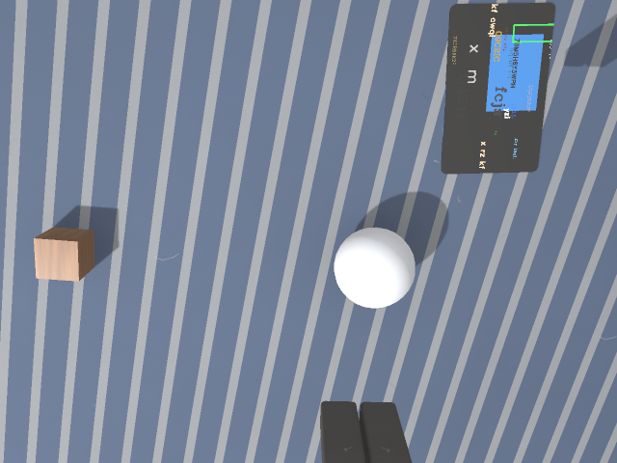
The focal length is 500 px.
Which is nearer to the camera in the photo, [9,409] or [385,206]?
[385,206]

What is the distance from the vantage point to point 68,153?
0.262 meters

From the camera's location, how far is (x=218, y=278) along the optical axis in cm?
28.5

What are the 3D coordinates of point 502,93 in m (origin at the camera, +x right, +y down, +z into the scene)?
(0.103, -0.073, 0.262)

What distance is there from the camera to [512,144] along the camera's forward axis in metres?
0.269

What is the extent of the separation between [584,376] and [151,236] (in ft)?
0.913

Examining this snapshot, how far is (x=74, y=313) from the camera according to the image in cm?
28.7

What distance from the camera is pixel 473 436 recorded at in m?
0.321

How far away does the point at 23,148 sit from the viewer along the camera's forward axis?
0.261 meters

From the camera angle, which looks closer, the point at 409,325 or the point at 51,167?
the point at 51,167

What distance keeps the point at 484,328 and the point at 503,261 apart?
4.3cm

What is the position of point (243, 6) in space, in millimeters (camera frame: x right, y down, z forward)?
(-32, -112, 246)

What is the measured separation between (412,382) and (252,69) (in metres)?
0.207

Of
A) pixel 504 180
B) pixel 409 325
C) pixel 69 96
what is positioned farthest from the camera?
pixel 409 325

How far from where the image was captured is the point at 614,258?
11.46 inches

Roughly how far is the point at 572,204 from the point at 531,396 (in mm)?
125

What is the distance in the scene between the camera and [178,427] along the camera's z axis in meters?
0.311

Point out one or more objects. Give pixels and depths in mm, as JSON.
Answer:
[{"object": "cube", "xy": [64, 254], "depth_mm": 255}, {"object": "ball", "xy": [374, 267], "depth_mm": 243}, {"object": "card", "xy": [496, 87], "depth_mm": 261}]
